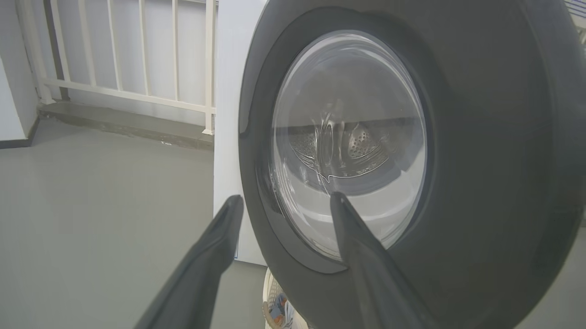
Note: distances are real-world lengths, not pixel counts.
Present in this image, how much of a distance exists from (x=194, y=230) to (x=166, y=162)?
52.7 cm

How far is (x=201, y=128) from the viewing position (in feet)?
4.655

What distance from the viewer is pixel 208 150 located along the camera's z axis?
4.245 ft

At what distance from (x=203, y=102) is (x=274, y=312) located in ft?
3.701

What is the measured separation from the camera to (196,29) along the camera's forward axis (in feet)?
3.672

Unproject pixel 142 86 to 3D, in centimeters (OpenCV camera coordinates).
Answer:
(-84.5, -41.3, 127.2)

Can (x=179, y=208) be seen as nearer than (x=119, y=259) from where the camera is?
No

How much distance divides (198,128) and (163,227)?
2.640ft

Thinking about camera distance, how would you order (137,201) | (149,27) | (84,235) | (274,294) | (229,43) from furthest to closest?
(149,27)
(137,201)
(84,235)
(274,294)
(229,43)

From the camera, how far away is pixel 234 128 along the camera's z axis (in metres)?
0.485

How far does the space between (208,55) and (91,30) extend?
0.652 metres

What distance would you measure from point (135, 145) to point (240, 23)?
3.787 ft

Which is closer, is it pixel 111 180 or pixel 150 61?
pixel 111 180

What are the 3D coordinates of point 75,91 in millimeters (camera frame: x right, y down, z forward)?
(-1375, -435, 1395)

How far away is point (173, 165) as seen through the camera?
111.9 centimetres

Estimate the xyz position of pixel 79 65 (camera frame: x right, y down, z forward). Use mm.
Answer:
(-1194, -530, 1230)

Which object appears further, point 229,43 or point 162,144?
point 162,144

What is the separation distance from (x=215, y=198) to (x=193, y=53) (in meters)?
0.935

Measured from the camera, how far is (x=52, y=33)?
1134 millimetres

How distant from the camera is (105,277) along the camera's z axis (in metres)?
0.569

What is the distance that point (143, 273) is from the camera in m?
0.601

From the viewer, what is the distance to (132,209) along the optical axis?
80.5 cm

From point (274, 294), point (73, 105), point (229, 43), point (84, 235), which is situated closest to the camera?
point (229, 43)
